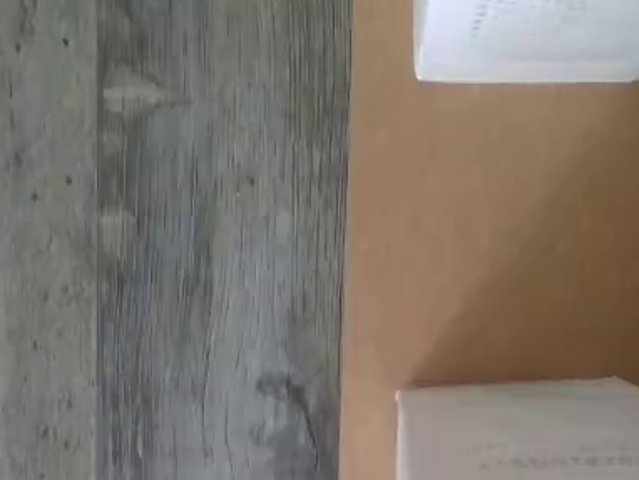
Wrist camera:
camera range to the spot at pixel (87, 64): 37.1 cm.
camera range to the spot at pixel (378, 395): 29.3 cm.
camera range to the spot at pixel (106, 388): 36.9 cm.
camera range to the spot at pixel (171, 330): 36.8 cm.
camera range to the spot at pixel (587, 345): 28.7 cm.
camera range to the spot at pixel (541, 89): 29.1 cm.
